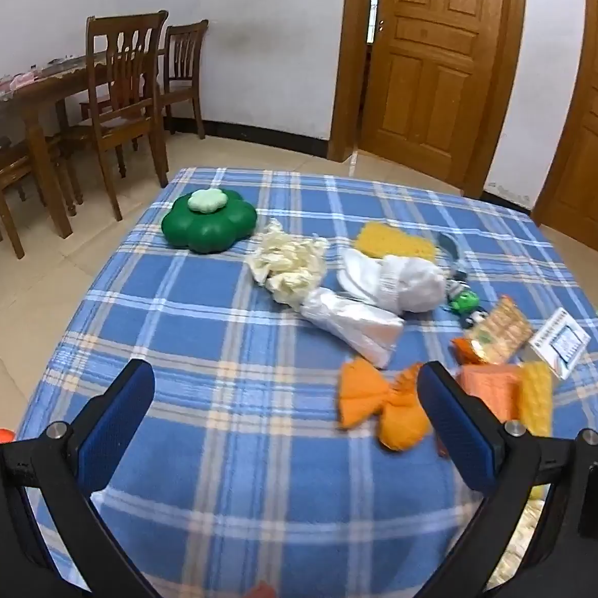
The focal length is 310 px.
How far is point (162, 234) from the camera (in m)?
0.310
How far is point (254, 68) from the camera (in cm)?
173.5
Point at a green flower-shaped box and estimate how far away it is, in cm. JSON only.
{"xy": [202, 232], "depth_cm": 27.8}
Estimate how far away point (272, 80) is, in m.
1.745
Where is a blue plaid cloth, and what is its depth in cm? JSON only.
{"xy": [239, 483], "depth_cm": 14.5}
